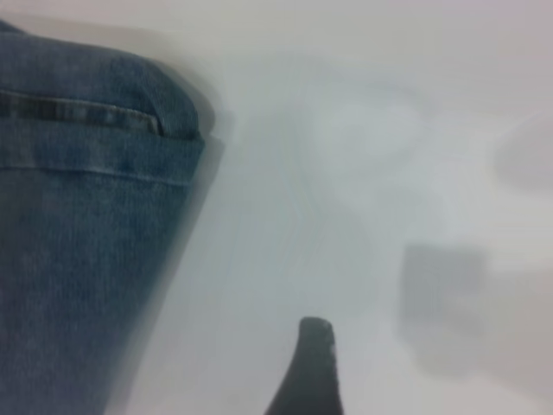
Tell me the distance from the viewpoint to the surface at [286, 137]. (Unit: mm) Format: JSON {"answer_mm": 251}
So how far away from us is the surface at [96, 271] in this picture, in mm? Format: JSON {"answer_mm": 247}
From the camera's point of view, which is nearer: the surface at [422, 133] or the surface at [200, 330]? Format: JSON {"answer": "surface at [422, 133]"}
